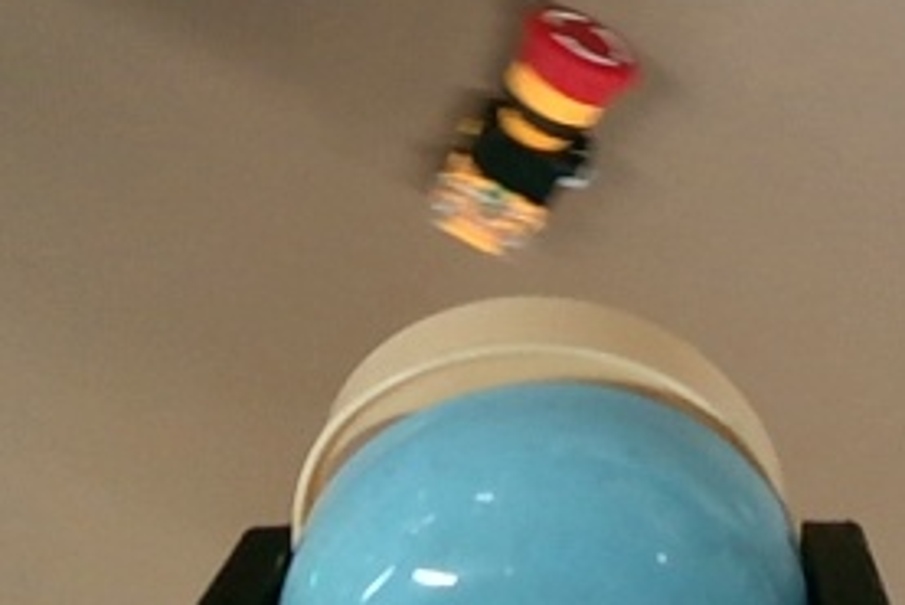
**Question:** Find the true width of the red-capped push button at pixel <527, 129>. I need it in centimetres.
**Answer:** 4.2 centimetres

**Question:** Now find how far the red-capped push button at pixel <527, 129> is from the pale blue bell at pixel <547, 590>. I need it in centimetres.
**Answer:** 27.9 centimetres

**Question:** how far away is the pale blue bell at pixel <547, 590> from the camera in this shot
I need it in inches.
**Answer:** 4.7 inches

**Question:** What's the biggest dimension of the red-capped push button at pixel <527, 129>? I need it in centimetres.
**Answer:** 8.2 centimetres

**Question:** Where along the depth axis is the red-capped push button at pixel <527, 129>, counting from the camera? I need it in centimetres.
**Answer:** 39.4 centimetres

